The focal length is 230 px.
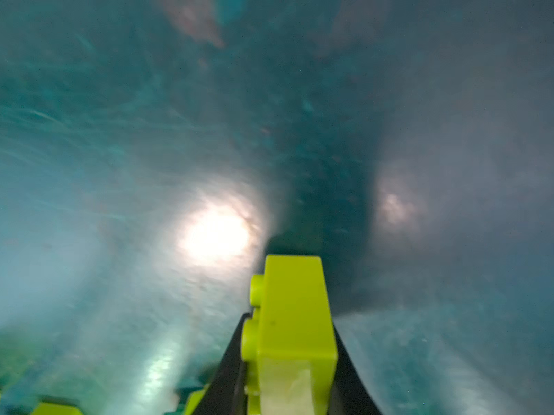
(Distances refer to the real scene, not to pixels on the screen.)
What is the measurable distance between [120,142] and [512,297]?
0.14 m

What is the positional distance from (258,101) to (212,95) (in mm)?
13

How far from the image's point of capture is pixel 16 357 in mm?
149

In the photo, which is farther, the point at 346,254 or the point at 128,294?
the point at 128,294

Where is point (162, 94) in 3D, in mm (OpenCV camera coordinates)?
(-33, -31, 65)

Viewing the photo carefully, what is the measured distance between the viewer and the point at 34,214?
9.2cm

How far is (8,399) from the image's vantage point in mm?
182

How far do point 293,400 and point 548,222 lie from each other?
0.294ft

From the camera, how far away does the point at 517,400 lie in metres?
0.11

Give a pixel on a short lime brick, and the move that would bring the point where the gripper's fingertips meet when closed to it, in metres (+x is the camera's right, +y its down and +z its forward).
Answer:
(291, 312), offset (0.006, -0.017, -0.030)

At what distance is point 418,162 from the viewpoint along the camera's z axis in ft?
0.22

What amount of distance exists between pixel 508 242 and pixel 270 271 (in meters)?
0.08

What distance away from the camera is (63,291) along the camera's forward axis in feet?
0.37

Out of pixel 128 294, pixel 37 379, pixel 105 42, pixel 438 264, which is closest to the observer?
pixel 105 42

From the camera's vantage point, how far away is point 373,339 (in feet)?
0.34

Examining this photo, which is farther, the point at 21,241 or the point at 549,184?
the point at 21,241

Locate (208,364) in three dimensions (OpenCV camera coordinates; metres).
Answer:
(-0.036, 0.077, 0.128)

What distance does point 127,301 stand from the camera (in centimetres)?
11.1
